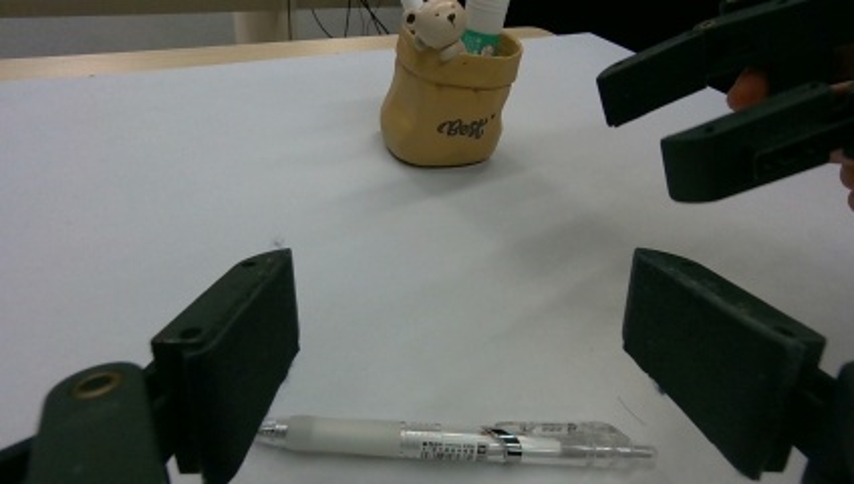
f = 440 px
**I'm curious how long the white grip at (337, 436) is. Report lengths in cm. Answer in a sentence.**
The longest measurement of the white grip at (337, 436) is around 3.9 cm.

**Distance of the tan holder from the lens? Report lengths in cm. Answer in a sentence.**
As far as I can tell, the tan holder is 26.1 cm from the camera.

